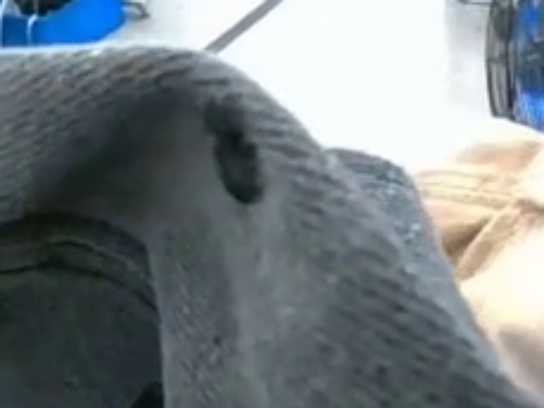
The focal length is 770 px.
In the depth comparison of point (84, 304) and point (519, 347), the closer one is point (84, 304).
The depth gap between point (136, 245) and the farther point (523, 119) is 1.63m.
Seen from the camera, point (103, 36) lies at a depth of 3.05m.
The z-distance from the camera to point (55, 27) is 2.86m.
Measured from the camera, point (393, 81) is 2.52m away.
